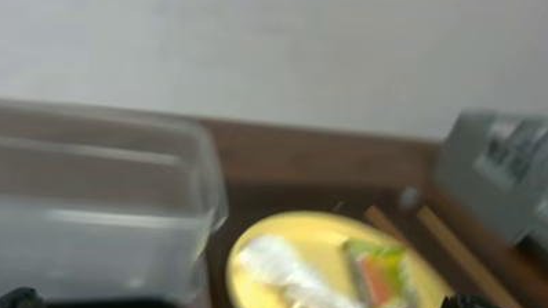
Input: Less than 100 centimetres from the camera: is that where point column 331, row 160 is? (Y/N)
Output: Y
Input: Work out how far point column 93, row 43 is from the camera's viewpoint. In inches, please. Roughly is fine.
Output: 21 inches
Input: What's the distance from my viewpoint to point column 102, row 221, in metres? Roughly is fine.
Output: 0.27 metres
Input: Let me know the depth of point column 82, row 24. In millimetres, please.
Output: 522 millimetres
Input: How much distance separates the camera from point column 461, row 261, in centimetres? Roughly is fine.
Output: 47 centimetres
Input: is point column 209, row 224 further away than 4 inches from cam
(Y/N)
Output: Y
